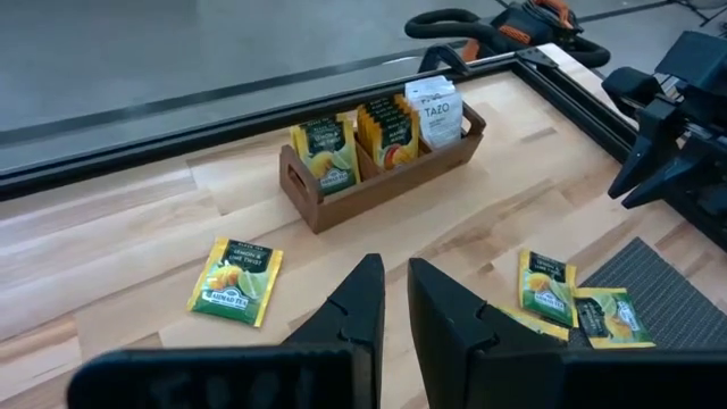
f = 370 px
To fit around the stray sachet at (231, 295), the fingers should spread 6.5 cm.
